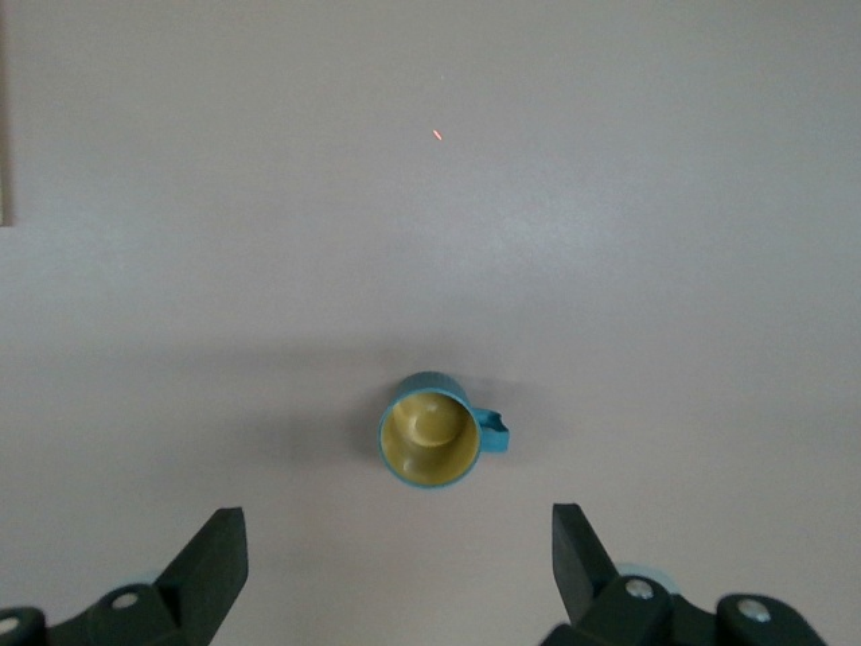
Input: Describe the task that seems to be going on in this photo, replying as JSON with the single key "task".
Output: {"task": "reaching toward a mug with a gripper, probably to pick it up"}
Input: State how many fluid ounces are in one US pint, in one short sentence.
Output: There are 16 US fluid ounces in one US pint.
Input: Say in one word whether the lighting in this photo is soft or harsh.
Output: Soft
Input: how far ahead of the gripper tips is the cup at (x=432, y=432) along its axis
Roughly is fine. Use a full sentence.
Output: The approach-axis offset between the TCP and the cup at (x=432, y=432) is 34 cm.
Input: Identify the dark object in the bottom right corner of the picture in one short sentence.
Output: It is one of the gripper's black fingers.
